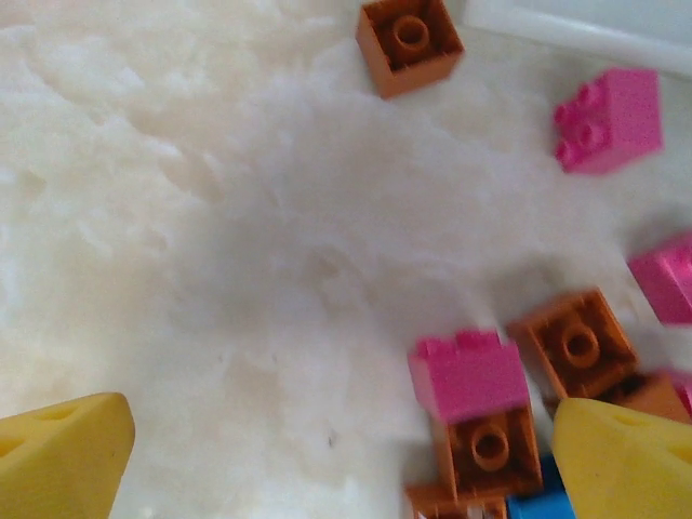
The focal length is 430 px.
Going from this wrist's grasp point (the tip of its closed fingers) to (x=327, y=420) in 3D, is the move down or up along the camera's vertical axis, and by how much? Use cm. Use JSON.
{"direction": "down", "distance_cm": 2.7}

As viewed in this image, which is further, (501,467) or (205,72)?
(205,72)

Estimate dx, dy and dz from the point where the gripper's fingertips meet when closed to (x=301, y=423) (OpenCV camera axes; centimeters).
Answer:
(-1.5, 2.8, 7.0)

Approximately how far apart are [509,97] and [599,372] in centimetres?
11.9

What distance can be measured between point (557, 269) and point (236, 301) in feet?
0.437

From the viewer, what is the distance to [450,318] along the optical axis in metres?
0.173

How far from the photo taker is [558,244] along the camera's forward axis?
0.179 meters

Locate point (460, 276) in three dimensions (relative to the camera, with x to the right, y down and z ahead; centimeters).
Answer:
(5.0, 0.5, 17.5)

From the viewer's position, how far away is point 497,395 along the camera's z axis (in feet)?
0.456

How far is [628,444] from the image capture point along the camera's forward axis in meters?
0.071

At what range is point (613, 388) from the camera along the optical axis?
0.151 m

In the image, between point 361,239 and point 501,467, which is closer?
point 501,467

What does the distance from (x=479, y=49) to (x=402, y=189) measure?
74 mm

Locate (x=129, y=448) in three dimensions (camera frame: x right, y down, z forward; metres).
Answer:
(-0.046, 0.041, 0.093)

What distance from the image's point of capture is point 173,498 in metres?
0.158

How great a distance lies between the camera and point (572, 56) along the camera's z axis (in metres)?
0.190

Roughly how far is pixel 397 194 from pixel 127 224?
0.110 m

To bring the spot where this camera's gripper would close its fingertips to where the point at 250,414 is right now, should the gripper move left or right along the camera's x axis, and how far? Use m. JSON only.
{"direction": "left", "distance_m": 0.035}

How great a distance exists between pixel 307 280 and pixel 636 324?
0.457ft

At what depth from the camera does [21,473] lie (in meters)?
0.063

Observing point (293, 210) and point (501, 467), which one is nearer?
point (501, 467)

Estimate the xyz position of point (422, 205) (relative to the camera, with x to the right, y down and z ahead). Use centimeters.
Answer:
(3.5, -2.4, 17.7)

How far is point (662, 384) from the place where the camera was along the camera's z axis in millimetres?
142

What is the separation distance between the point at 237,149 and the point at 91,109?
62 mm

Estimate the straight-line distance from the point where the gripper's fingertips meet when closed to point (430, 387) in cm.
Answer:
5.6
